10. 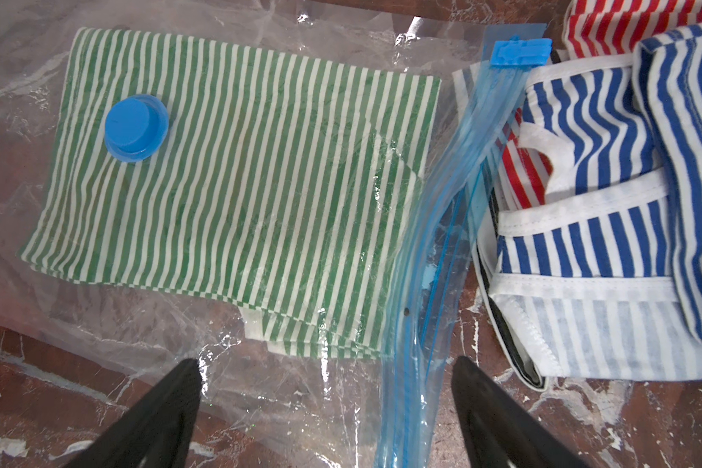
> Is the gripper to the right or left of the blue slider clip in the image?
Left.
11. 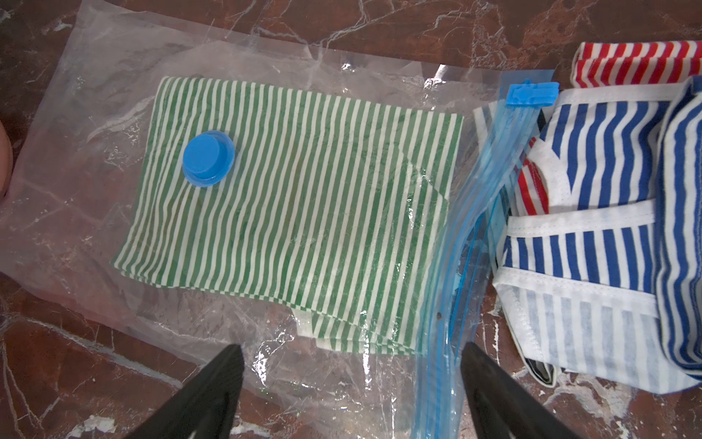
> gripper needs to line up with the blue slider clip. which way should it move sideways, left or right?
Right.
